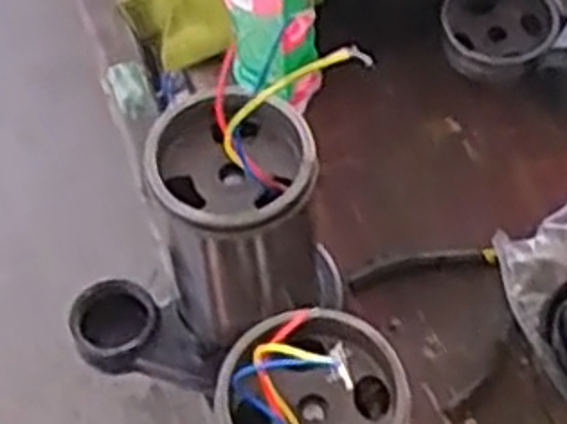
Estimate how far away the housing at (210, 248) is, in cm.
64.7
